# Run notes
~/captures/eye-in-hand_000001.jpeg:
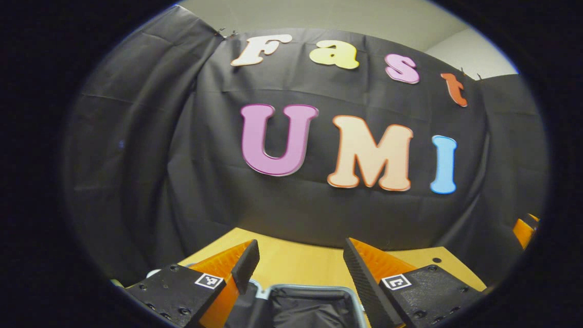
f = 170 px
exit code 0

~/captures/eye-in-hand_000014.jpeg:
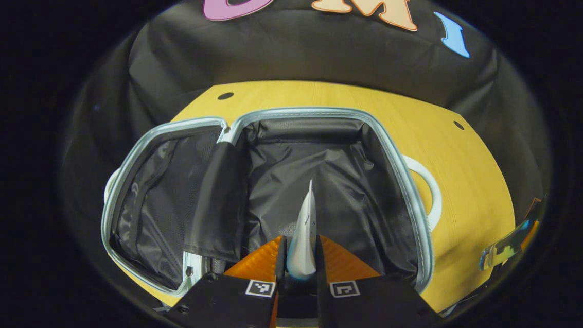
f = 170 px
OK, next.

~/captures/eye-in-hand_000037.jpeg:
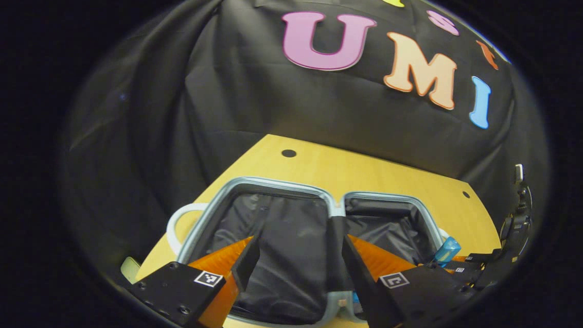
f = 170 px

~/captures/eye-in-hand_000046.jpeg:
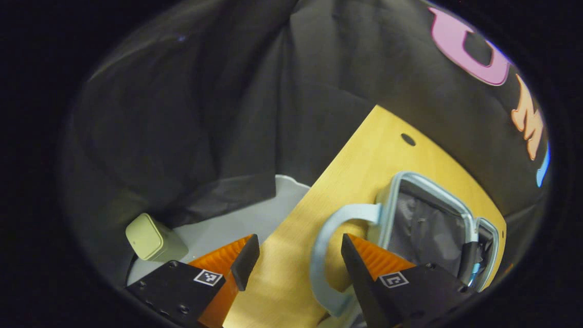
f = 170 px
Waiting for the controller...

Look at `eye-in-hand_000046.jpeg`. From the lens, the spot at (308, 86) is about 523mm away.
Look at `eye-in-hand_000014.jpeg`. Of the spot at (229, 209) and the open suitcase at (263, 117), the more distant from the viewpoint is the open suitcase at (263, 117).
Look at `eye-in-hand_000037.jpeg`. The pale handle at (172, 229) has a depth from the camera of 204mm.
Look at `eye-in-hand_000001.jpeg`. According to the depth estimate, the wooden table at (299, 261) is 484mm from the camera.
